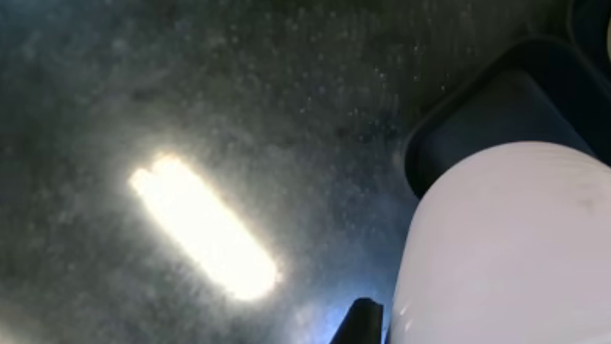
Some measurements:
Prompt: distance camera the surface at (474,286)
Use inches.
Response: Maybe 3.0 in.

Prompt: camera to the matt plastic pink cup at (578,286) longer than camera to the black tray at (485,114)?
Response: no

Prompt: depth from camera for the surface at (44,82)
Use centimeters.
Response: Looks like 26.2 cm.

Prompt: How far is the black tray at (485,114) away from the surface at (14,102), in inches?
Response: Straight line: 9.0 in.

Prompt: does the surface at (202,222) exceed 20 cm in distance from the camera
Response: yes

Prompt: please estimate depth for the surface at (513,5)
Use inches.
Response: 9.4 in or so.

